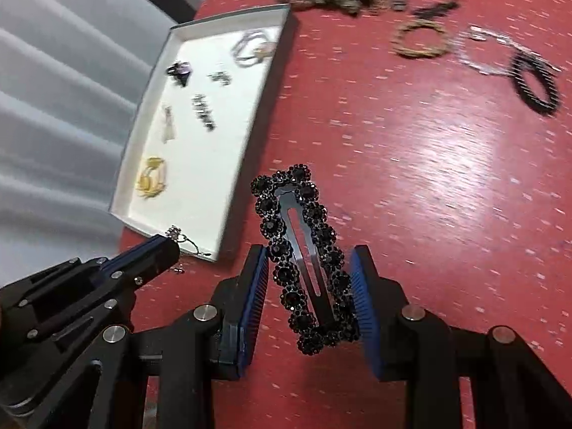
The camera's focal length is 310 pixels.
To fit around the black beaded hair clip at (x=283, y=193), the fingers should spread 2.7 cm.
